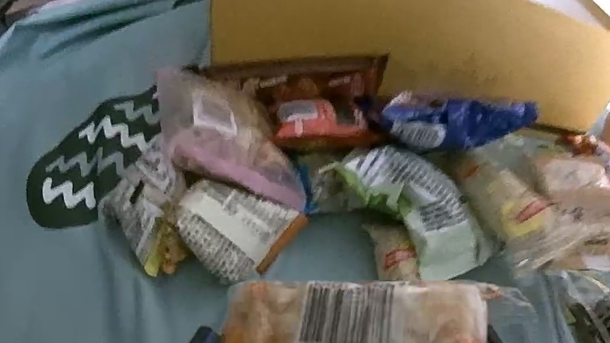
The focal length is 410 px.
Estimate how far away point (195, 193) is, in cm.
18.5
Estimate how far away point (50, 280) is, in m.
0.176
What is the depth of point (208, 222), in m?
0.181
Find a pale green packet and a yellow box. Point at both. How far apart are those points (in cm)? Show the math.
Pale green packet: at (389, 179), depth ≈ 20.7 cm
Yellow box: at (473, 16), depth ≈ 22.4 cm
Difference across the image ≈ 12.5 cm
Depth difference = 22.4 − 20.7 = 1.7 cm
Distance = √(difference across the image² + depth difference²) = √(12.5² + 1.7²) = 12.6 cm
